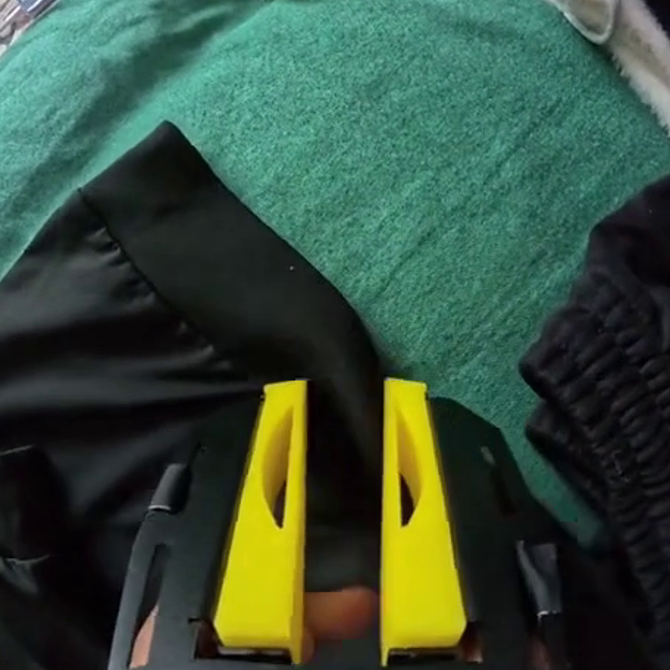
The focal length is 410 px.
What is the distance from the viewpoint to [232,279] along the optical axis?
180mm

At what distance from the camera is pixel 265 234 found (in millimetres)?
191

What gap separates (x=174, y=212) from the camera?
0.625 ft

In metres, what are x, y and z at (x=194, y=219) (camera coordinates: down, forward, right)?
(-0.056, 0.191, -0.067)

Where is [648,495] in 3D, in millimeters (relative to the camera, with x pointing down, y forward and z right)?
(62, 131, 130)

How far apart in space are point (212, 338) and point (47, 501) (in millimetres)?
118

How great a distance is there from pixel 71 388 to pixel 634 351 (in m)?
0.25

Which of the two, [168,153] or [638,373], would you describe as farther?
[168,153]

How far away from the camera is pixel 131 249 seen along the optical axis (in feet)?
0.60

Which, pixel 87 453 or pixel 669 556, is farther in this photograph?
pixel 87 453

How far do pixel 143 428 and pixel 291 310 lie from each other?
84 millimetres

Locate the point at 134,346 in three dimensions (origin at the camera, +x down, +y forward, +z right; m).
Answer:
(0.003, 0.174, -0.090)

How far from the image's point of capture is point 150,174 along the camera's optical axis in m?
0.19

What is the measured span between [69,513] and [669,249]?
311 mm

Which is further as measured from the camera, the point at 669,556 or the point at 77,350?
the point at 77,350

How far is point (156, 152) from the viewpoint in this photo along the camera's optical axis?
19.8 centimetres

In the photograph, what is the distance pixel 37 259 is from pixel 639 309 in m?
0.29

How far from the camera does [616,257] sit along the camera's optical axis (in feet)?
0.52

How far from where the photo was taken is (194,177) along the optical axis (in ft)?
0.65

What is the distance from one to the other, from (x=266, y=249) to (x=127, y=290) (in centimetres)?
6.7

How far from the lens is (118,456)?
168mm
